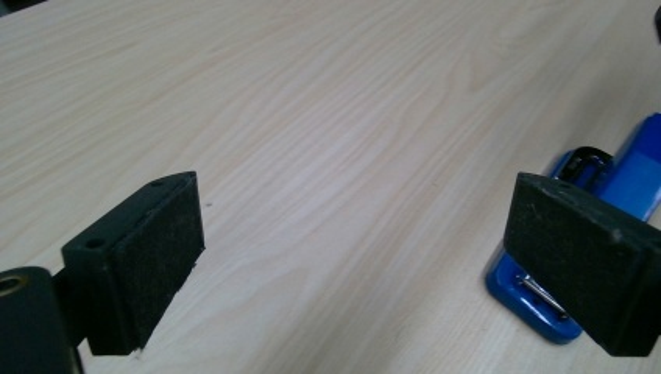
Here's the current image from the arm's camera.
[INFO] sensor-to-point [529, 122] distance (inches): 10.3
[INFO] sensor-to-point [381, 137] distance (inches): 9.7
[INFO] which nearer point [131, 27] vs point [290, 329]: point [290, 329]
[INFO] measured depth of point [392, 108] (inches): 10.3
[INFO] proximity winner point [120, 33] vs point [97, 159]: point [97, 159]
